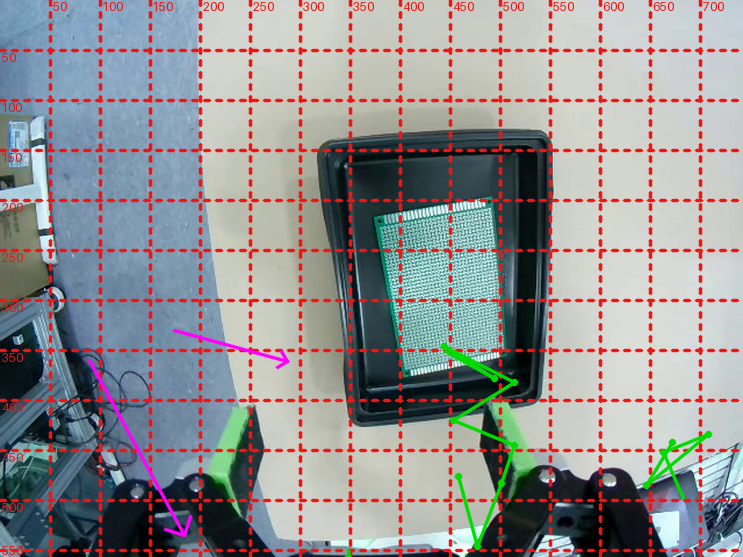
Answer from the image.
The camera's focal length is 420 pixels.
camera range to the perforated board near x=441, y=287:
282 mm
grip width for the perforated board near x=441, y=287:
80 mm
